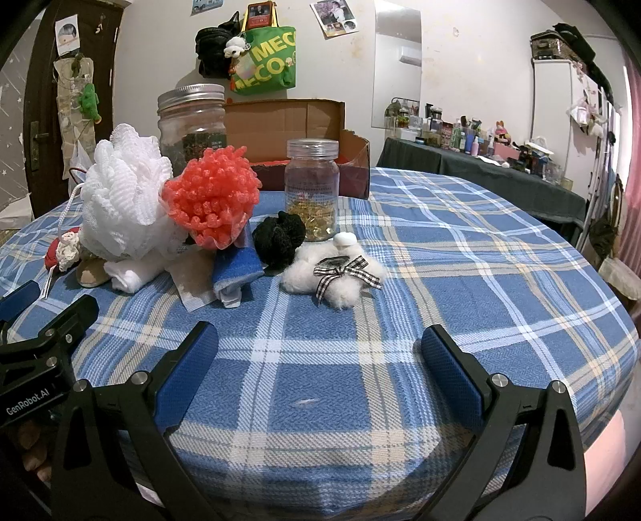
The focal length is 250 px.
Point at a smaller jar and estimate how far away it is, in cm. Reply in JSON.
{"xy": [312, 174], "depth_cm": 17.5}
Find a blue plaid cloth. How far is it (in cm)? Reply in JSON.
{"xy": [317, 413], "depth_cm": 7.7}
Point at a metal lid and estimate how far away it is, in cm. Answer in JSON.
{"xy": [201, 91], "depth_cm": 13.3}
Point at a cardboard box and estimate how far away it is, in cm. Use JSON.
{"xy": [259, 125], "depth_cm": 46.4}
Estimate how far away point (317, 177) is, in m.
0.177
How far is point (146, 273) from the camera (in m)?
0.132
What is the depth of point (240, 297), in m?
0.129
